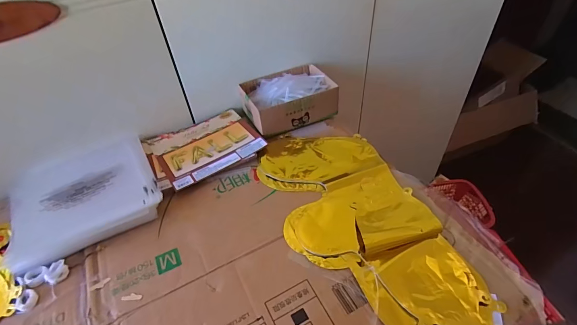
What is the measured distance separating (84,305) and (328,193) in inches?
15.16

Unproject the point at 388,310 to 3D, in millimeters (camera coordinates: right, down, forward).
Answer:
(125, 185, 391)

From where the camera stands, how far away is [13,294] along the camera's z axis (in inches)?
17.05

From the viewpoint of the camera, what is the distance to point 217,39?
66.7cm

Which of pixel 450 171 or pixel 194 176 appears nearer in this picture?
pixel 194 176

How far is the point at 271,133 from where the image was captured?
0.647 meters

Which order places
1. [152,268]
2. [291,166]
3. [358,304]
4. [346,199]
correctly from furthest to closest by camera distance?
1. [291,166]
2. [346,199]
3. [152,268]
4. [358,304]

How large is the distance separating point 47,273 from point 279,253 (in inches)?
13.16

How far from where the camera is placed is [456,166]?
7.282 feet

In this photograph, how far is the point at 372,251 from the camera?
428 mm

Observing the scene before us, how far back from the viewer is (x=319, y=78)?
689 millimetres

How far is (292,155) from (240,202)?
14.3 cm

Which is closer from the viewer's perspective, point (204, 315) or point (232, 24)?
point (204, 315)

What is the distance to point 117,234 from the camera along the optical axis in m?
0.487

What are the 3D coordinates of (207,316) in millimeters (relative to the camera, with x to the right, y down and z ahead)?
(-104, 197, 400)

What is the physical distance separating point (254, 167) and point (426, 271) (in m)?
0.332

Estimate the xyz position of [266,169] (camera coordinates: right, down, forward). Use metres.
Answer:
(-0.040, 0.014, 0.584)

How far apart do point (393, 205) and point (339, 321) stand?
0.192 metres

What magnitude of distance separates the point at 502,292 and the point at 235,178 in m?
0.435

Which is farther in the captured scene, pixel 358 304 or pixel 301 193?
pixel 301 193

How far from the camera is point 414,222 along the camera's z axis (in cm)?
45.8

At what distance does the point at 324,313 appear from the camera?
0.396m

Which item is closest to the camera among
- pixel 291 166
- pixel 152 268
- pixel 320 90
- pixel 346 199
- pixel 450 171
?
pixel 152 268
